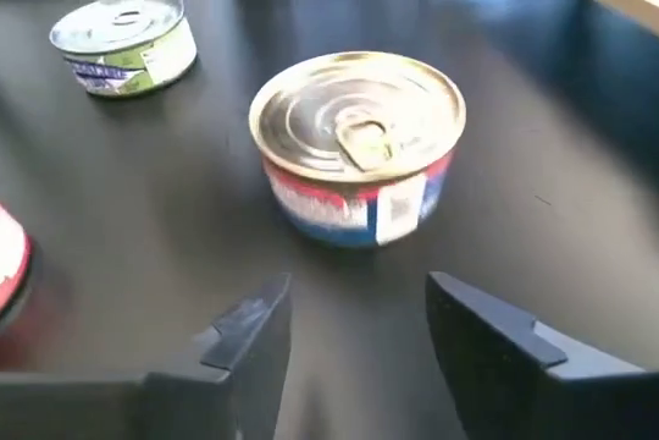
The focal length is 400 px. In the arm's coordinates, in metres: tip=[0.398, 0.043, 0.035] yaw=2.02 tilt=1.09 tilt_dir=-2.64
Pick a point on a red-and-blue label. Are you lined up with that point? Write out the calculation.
Red-and-blue label: pixel (334, 210)
Where the gripper would land if it went straight down: (365, 354)
Offset right in the picture ≈ -0.008 m
Offset up in the picture ≈ 0.044 m
Picture right, in the arm's axes = (cos(yaw), sin(yaw)) = (cos(2.02), sin(2.02)) = (-0.434, 0.901)
Picture up, in the arm's axes = (-sin(yaw), cos(yaw)) = (-0.901, -0.434)
Move = offset right · picture right + offset up · picture up = -0.008 · (-0.434, 0.901) + 0.044 · (-0.901, -0.434) = (-0.036, -0.026) m
New position = tip + move = (0.398, 0.043) + (-0.036, -0.026) = (0.362, 0.017) m
Length of the move = √((-0.036)² + (-0.026)²) = 0.044 m
Lined up (within 0.02 m)? 0.044 ≥ 0.02, so no
